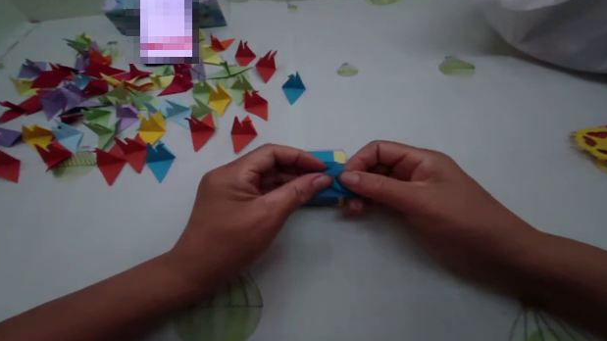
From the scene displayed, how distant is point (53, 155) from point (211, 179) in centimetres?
23.9

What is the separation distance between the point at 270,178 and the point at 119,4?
437mm

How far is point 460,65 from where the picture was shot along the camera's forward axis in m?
0.372

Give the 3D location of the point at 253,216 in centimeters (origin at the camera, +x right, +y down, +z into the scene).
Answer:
(-3.1, 3.6, 19.6)

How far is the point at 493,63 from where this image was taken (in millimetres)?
371

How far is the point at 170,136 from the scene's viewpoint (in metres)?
0.329

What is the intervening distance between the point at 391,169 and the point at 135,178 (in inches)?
9.60

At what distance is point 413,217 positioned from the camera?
20.2cm

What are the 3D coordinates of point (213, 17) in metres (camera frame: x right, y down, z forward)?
(-0.140, -0.315, 0.423)

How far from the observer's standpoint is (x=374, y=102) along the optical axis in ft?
1.133

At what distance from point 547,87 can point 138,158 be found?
0.464 metres

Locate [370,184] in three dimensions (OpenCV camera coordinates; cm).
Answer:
(4.5, 1.2, 21.4)

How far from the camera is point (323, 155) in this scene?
0.297 meters

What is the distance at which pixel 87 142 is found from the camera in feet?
1.090

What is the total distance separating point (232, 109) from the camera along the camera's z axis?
343 mm

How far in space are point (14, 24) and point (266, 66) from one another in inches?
20.15

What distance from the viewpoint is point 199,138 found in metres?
0.327
